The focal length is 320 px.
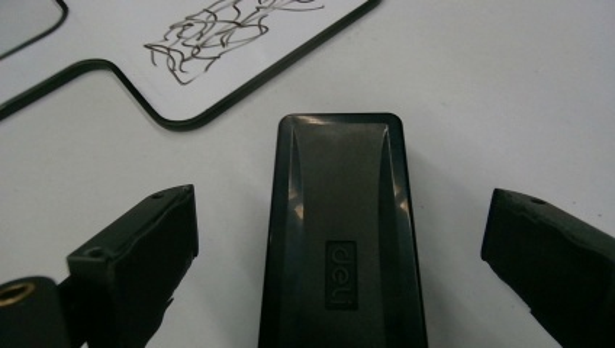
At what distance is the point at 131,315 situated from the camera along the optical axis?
60 mm

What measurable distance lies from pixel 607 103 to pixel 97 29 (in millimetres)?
283

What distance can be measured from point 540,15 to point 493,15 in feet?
0.085

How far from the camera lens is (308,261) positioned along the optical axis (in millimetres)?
101

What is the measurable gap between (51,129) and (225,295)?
0.432ft

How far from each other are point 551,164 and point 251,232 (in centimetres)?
13.8

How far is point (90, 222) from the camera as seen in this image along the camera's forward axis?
14.1cm

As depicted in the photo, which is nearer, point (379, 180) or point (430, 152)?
point (379, 180)

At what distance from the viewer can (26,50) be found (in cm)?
18.8

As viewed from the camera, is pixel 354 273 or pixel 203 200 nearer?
pixel 354 273

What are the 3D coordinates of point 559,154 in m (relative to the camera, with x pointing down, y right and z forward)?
(-0.009, 0.116, 0.144)

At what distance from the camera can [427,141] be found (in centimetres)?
14.9

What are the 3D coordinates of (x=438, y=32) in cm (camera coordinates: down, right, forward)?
(-8.0, 7.5, 17.8)

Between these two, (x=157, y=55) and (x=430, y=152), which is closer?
(x=430, y=152)

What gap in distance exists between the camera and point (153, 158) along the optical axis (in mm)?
153

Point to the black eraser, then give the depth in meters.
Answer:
(341, 234), 0.104 meters

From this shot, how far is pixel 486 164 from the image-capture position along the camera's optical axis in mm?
143

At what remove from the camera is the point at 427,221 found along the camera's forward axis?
5.19 inches
